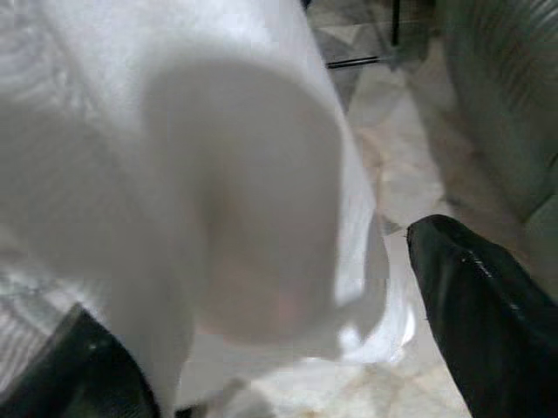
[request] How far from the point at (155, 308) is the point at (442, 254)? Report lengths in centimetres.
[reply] 6.2 centimetres
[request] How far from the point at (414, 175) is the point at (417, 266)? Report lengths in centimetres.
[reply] 78.4 centimetres
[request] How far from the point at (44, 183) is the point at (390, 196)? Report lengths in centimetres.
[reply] 79.6 centimetres
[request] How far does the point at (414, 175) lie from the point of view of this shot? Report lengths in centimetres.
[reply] 82.2 centimetres
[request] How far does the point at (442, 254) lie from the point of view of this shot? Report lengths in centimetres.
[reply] 7.9 centimetres
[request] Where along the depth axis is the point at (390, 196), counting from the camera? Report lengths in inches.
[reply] 31.9 inches
